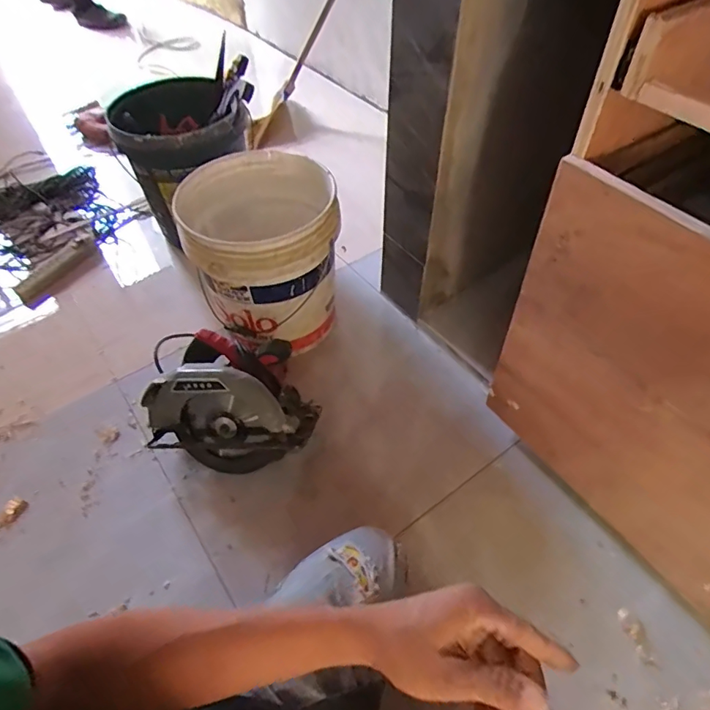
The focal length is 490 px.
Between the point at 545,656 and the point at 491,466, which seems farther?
the point at 491,466

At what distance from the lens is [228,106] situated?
1.060 meters

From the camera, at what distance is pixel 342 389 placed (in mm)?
1133

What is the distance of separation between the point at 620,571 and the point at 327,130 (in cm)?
158.5

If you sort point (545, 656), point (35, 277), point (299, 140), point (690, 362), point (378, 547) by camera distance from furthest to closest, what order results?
1. point (299, 140)
2. point (35, 277)
3. point (378, 547)
4. point (690, 362)
5. point (545, 656)

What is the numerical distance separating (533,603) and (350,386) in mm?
570

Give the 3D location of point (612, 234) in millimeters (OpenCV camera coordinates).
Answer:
(277, -130, 530)

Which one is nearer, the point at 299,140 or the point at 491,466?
the point at 491,466

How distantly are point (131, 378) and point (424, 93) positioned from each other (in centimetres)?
80.5

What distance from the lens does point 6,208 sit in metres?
1.521

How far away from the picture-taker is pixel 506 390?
847 millimetres

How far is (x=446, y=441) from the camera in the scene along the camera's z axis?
3.168 feet

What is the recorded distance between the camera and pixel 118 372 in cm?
106.5

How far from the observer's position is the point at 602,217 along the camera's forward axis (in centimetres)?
52.9

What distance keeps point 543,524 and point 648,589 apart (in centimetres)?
16.8

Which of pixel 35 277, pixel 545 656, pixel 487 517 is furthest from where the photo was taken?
pixel 35 277

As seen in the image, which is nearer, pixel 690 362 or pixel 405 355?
pixel 690 362

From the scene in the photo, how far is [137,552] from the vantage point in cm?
82.3

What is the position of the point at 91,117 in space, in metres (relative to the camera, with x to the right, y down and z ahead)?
(-0.985, -0.886, 1.836)

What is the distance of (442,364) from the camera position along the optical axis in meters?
1.100

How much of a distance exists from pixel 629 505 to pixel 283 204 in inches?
33.85

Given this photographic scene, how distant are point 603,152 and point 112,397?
3.171 feet

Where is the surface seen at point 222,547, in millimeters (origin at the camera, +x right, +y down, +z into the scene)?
(-220, 319, 813)
